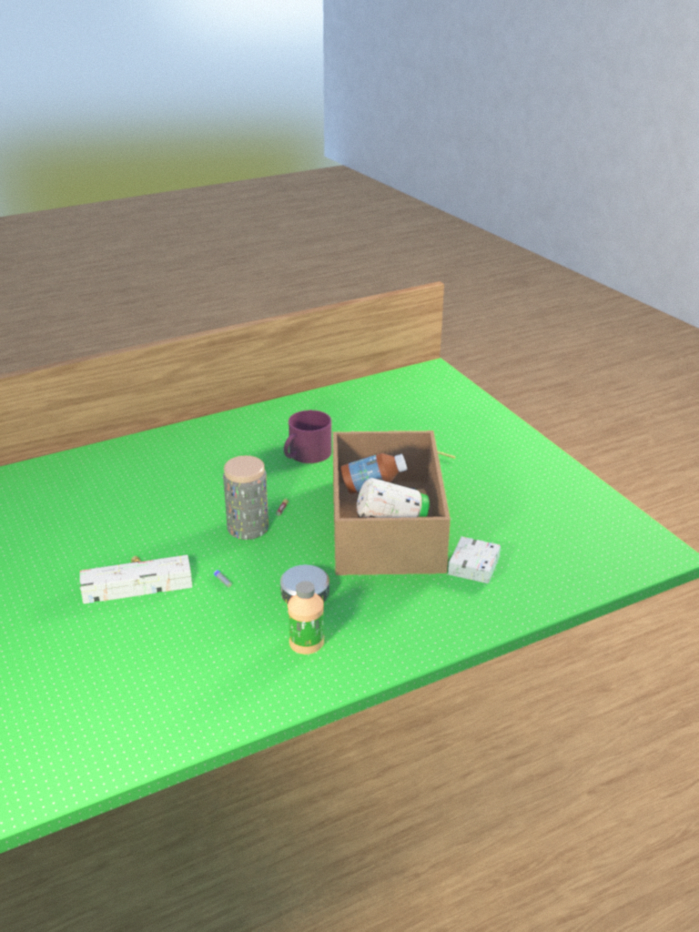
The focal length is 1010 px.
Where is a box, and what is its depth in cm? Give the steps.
Pixel: (135, 579)
Edges: (80, 587), (189, 571)
Apparent span = sqrt((189 - 80)^2 + (587 - 571)^2) = 110 px
True span ≈ 18.6 cm
Distance from the camera = focal length * true span / apparent span = 1010 * 18.6 / 110 = 170.8 cm
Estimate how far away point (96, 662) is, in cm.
162.7
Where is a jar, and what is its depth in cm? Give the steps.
Pixel: (390, 501)
Edges: (359, 498), (428, 498)
Apparent span = 428 - 359 = 69 px
True span ≈ 12.6 cm
Distance from the camera = focal length * true span / apparent span = 1010 * 12.6 / 69 = 184.4 cm
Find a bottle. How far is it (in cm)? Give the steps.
Pixel: (306, 619)
Edges: (288, 617), (322, 617)
Apparent span = 322 - 288 = 34 px
True span ≈ 5.4 cm
Distance from the camera = focal length * true span / apparent span = 1010 * 5.4 / 34 = 160.4 cm
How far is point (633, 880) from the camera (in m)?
2.200
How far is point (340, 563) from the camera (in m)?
1.800
